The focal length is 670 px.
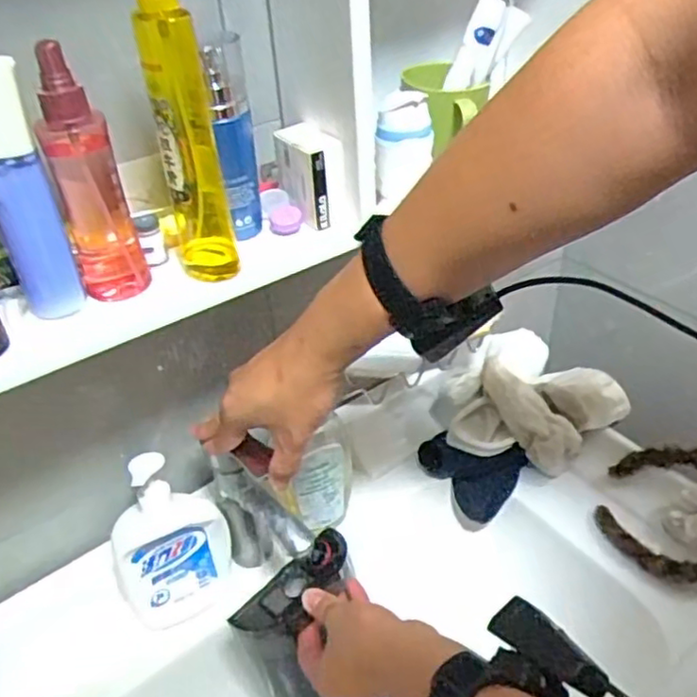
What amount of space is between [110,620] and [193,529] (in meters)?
0.128

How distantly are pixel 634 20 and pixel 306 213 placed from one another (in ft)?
0.970

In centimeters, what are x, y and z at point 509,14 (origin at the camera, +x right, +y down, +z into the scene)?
(12.8, -26.6, 53.0)

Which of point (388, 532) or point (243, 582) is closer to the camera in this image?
point (243, 582)

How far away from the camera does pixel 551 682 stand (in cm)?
37.9

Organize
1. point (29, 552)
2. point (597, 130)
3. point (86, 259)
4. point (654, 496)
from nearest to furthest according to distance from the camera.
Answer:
point (597, 130)
point (86, 259)
point (29, 552)
point (654, 496)

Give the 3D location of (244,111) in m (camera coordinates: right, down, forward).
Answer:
(-0.074, -0.169, 0.476)

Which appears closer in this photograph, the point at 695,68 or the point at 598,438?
the point at 695,68

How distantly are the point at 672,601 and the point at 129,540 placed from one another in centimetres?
53.0

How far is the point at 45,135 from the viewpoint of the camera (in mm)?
416

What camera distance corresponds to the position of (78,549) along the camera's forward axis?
0.680 meters

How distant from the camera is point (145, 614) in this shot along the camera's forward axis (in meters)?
0.661

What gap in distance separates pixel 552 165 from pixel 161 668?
0.602m

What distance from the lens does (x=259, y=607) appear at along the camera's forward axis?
0.594 meters

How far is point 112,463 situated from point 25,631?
0.562 ft

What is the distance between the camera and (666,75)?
0.287 m

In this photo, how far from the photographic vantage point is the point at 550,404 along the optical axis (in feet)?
2.500

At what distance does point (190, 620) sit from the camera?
67.7 cm

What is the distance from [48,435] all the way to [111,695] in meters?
0.260

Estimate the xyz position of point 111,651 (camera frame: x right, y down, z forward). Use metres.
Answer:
(-0.229, 0.293, 0.645)

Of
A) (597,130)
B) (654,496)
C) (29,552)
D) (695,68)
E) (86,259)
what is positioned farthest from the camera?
(654,496)

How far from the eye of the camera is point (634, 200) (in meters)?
0.341

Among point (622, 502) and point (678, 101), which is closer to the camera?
point (678, 101)
